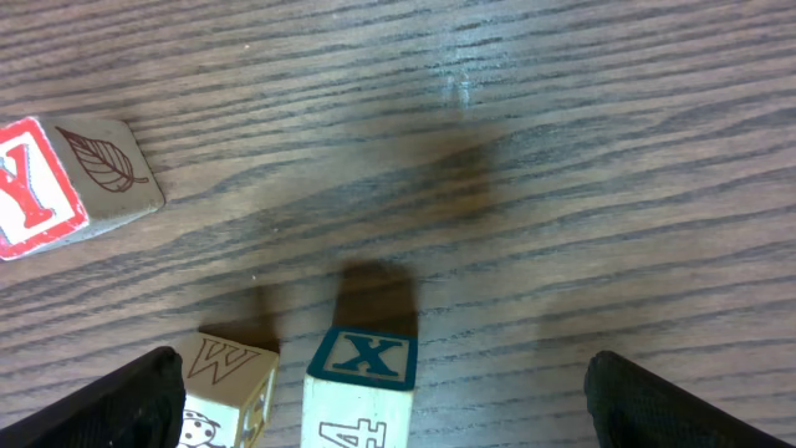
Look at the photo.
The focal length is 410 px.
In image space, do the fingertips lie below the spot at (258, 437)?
no

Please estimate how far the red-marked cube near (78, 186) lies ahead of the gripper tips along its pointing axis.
2.5 cm

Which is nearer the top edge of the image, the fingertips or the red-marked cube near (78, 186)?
the red-marked cube near (78, 186)

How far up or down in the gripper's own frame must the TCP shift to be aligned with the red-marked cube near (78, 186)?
up by 3.7 cm

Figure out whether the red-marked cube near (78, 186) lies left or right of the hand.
left

